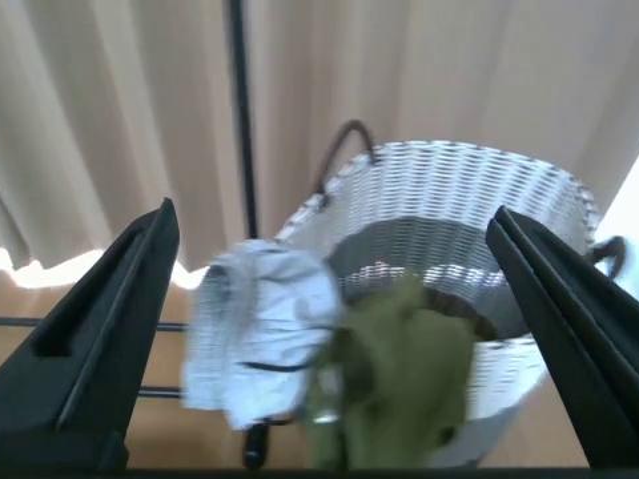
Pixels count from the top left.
How much distance separates the camera from the spot at [277, 262] (inches)? Leave out the unit.
15.7

The spot at [563, 33] closer than 20 inches to the lens? Write 1 for yes and 0 for no.
0

What's the distance to the spot at [431, 24] from the camera position (inches)? Leave out the unit.
30.2

How far back from the lens is the spot at [15, 165] (inches)? Leave out the unit.
32.0

